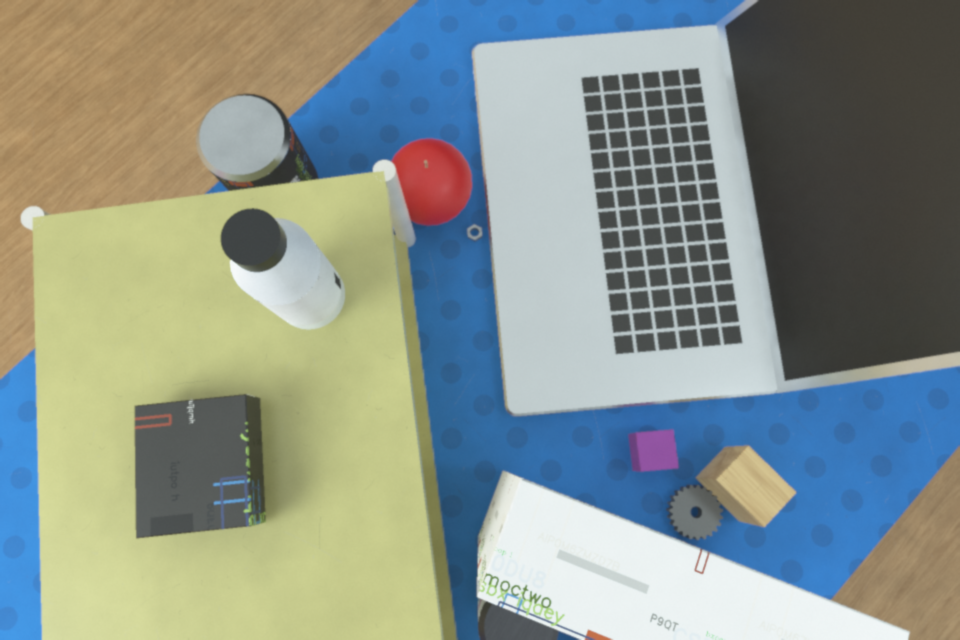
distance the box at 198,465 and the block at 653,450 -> It's about 35.0 centimeters.
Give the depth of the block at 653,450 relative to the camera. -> I'd say 59.1 centimeters.
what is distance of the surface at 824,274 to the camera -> Close to 58.0 centimeters.
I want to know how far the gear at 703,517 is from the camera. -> Close to 60.0 centimeters.
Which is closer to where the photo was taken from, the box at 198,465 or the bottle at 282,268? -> The bottle is nearer the lens.
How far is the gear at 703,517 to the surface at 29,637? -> The distance is about 56.6 centimeters.
